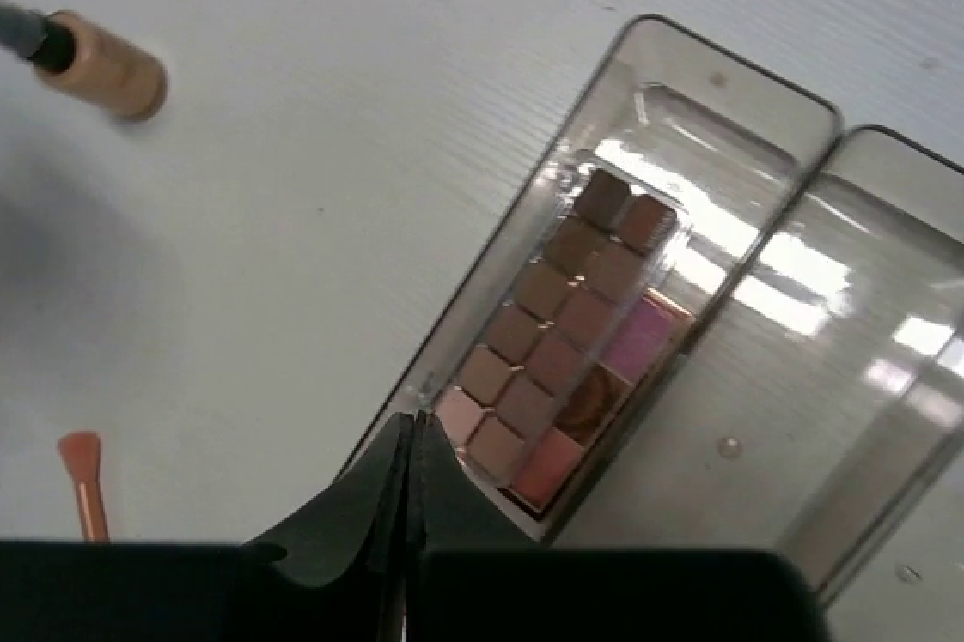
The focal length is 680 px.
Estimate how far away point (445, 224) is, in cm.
30.9
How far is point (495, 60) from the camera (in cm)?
29.9
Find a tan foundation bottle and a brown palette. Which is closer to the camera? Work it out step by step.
Tan foundation bottle: pixel (83, 60), depth: about 30.7 cm
Brown palette: pixel (578, 335), depth: about 26.2 cm
Comparison: 26.2 < 30.7
Answer: brown palette
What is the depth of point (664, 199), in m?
0.245
